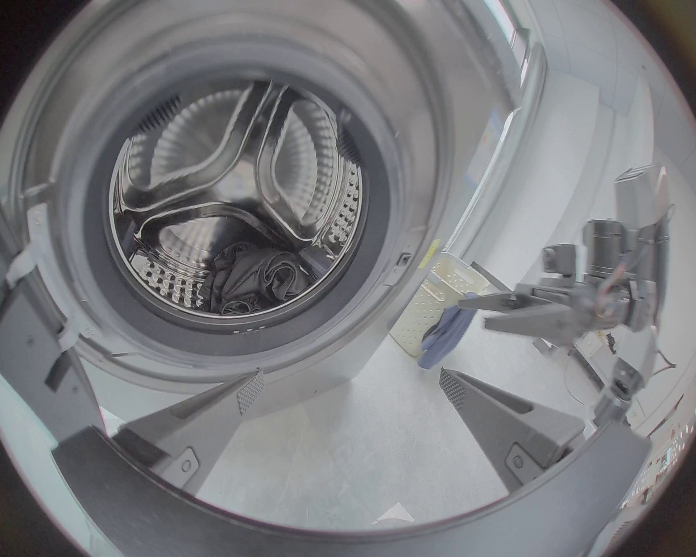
Can you tell how far the spot at (466, 357) is from the camera?
A) 37.3 cm
B) 81.6 cm
C) 178.3 cm
D) 389.7 cm
B
Give me the range from the camera to the spot at (282, 391).
A) 214.6 cm
B) 115.4 cm
C) 62.1 cm
D) 33.4 cm
D
What's the range from the camera to the spot at (389, 239)?
A) 21.6 cm
B) 42.1 cm
A
How far is the spot at (359, 306) to the spot at (396, 205)?
A) 29.1 cm
B) 15.4 cm
C) 55.1 cm
B
Which object has the greater depth, the spot at (390, 211) or the spot at (359, 306)?
A) the spot at (390, 211)
B) the spot at (359, 306)
B
Estimate how far from the lens the spot at (424, 159) is.
A) 16.7 cm
B) 24.0 cm
A
